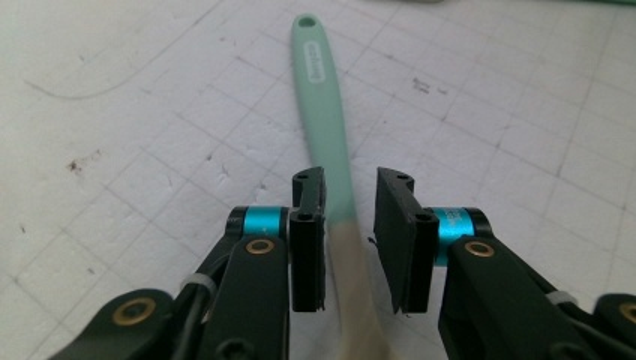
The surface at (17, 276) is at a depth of 10.8 centimeters.
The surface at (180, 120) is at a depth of 13.5 centimeters.
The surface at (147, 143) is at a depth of 13.0 centimeters.
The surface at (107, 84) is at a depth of 14.3 centimeters.
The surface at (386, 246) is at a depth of 8.7 centimeters.
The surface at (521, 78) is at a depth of 14.6 centimeters.
